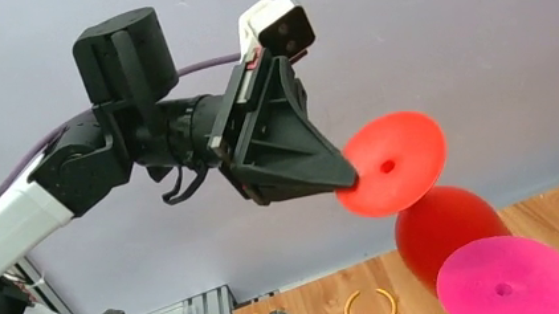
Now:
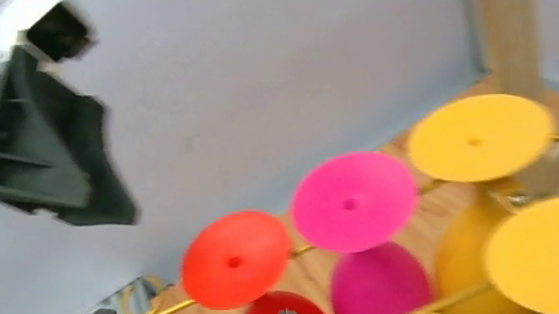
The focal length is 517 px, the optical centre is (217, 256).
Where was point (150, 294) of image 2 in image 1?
[233, 304]
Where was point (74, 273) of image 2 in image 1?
[168, 268]
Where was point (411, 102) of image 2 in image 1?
[546, 169]
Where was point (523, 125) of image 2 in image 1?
out of view
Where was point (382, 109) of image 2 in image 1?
[513, 170]
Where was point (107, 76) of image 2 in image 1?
hidden
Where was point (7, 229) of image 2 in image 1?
[117, 215]
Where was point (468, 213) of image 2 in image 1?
out of view
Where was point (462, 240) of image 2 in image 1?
out of view
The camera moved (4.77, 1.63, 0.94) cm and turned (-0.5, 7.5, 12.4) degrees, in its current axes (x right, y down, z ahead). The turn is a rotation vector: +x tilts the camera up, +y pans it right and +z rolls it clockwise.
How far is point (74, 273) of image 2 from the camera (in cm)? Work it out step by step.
In image 1: (168, 268)
Lens distortion: small
Corrected for the turn = (168, 268) rotated by (0.5, -7.5, -12.4) degrees = (102, 282)
Disparity in x = 102 - 74 = 28 px
Pixels from centre = 102 - 217 = -115 px
Depth = (focal length · move right - pixels from centre · move ahead) / disparity = (517 · 4.77 - (-115) · 0.94) / 28 = (2466.09 - (-108.1)) / 28 = 2574.19 / 28 = 91.9 cm
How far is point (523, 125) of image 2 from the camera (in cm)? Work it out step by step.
In image 1: out of view, so can't triangulate
Depth by eye ≈ 28.8 cm
